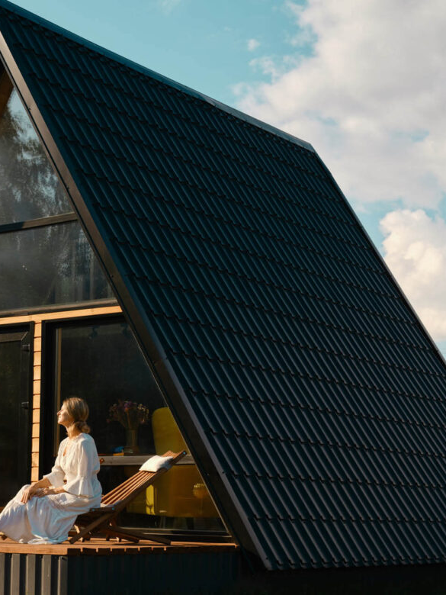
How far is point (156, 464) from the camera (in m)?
8.203
